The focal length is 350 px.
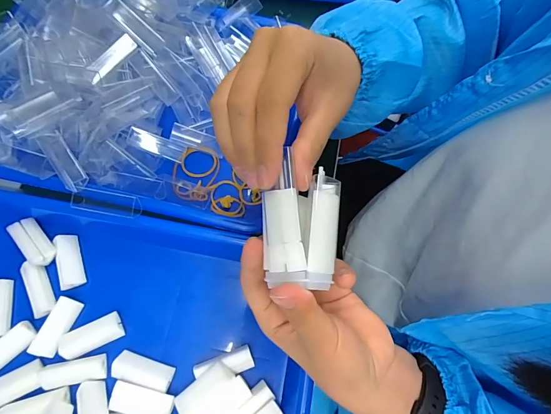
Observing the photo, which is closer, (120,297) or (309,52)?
(309,52)

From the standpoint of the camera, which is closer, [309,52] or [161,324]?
[309,52]

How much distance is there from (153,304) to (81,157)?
0.15 m

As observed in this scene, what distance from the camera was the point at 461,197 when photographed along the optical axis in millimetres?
256

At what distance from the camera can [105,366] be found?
0.901 feet

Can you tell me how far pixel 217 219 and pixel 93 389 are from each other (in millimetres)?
161

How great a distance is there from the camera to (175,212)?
12.16 inches

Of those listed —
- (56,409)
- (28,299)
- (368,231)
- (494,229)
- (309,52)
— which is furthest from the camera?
(368,231)

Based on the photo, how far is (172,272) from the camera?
311 millimetres

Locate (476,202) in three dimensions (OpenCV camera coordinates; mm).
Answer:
(139, -3, 239)

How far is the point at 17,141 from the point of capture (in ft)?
1.03

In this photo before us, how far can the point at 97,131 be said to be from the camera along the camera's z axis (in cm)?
33.0

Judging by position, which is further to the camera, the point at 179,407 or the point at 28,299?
the point at 28,299

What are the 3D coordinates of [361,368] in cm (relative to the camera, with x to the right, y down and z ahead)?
(5.2, 9.7, 20.9)

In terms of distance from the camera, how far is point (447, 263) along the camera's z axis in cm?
26.5

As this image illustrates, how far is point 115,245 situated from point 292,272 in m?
0.20

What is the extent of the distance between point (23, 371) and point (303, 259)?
9.63 inches

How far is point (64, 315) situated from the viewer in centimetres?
28.4

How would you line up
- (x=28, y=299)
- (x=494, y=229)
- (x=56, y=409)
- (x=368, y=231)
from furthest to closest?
1. (x=368, y=231)
2. (x=28, y=299)
3. (x=56, y=409)
4. (x=494, y=229)

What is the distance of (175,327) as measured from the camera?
0.966 ft

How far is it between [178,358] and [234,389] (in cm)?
5.3

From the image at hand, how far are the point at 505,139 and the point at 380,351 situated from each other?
0.531 feet

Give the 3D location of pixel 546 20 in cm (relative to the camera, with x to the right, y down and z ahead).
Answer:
(18.5, -12.7, 23.7)
